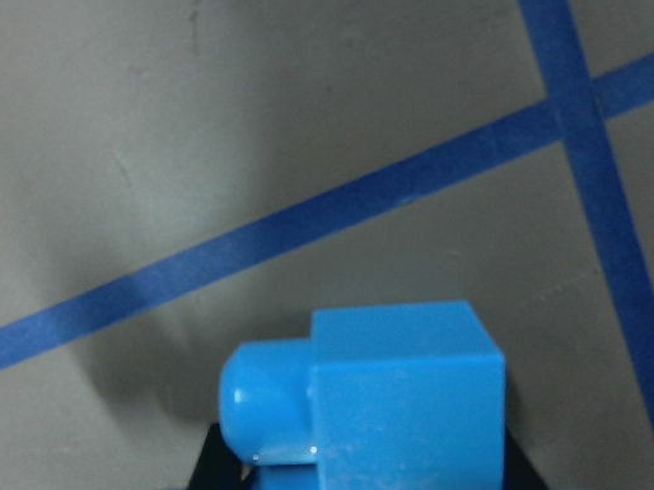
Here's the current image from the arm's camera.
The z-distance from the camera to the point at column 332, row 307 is 6 in.
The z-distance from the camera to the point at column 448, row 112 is 5 in.
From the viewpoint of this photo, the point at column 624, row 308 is 6 in away.
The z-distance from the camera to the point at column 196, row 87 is 5 in.
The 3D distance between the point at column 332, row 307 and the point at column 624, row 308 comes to 3 in.
